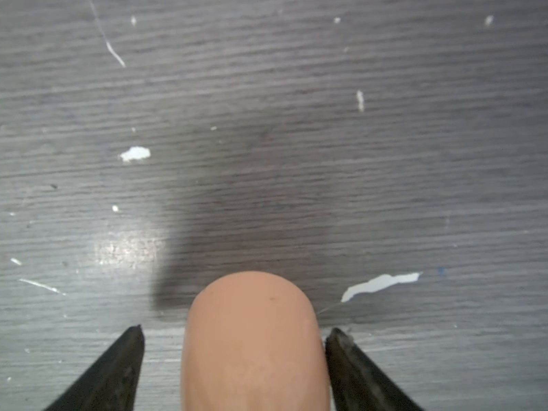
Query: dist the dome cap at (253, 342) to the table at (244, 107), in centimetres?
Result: 7.4 cm.
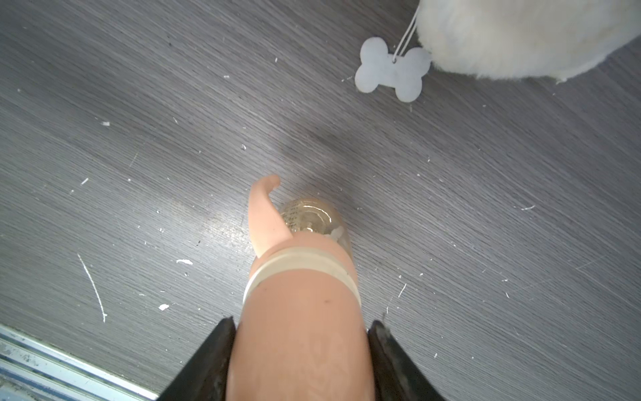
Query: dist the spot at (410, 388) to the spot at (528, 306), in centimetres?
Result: 26.7 cm.
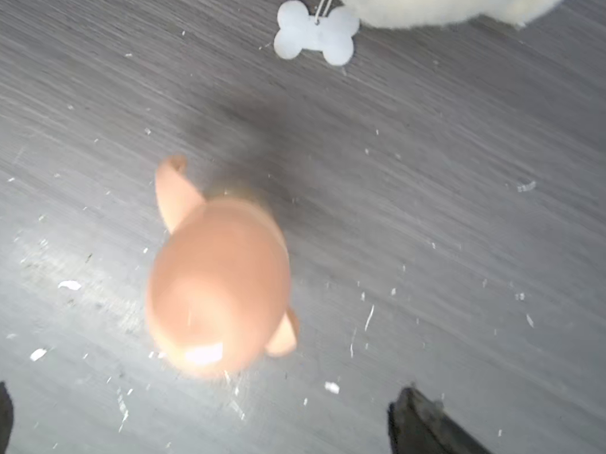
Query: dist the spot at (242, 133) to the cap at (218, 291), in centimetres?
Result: 15.7 cm.
